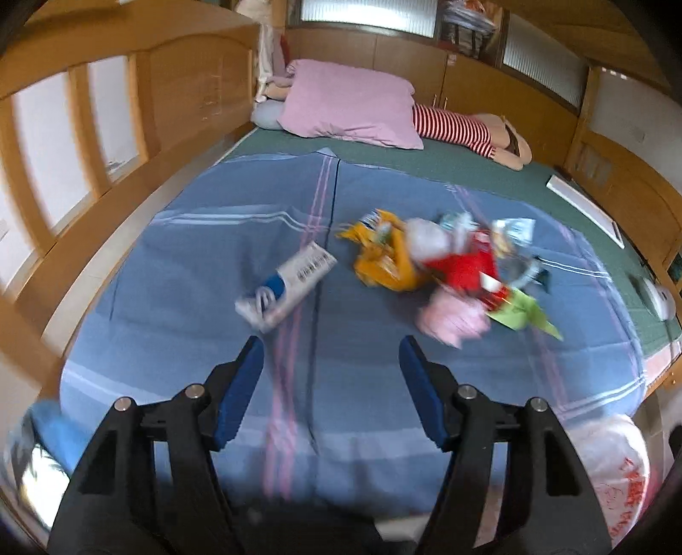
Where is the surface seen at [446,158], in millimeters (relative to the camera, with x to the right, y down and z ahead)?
(393, -395, 767)

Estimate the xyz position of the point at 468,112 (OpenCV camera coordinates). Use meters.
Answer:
(0.761, -0.896, 1.094)

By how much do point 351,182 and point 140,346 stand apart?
0.489 meters

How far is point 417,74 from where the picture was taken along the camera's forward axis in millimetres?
1004

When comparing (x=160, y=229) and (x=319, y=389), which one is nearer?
(x=319, y=389)

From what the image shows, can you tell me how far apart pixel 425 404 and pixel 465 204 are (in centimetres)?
57.0

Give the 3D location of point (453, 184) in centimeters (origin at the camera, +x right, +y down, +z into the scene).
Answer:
(32.2, -23.6, 60.5)

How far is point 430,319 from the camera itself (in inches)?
9.46

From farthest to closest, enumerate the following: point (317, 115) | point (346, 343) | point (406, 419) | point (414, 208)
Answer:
point (317, 115) → point (414, 208) → point (346, 343) → point (406, 419)

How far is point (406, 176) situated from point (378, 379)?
51.8cm

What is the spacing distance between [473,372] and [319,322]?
0.609 feet

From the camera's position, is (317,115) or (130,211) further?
(317,115)

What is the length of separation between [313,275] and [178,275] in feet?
0.613

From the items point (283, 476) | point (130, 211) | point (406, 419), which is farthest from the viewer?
point (130, 211)

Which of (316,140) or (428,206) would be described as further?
(316,140)

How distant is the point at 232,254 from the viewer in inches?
13.59

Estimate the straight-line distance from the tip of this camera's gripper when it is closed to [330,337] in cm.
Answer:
14.6

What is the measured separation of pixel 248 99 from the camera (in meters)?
0.782

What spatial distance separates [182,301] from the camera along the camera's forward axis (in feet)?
0.930

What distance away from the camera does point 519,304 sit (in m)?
0.284

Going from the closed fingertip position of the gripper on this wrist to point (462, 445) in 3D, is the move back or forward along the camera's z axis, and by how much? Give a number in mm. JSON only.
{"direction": "back", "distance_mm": 80}

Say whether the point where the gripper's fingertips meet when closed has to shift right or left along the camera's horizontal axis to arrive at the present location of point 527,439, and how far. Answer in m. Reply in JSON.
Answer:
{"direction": "right", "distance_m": 0.060}

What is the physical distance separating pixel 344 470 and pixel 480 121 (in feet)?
4.321

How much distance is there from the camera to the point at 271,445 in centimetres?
18.2

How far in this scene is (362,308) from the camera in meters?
0.305

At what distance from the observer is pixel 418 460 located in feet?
0.603

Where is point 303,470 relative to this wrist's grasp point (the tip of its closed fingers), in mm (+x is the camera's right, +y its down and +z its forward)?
(-22, 125, 40)
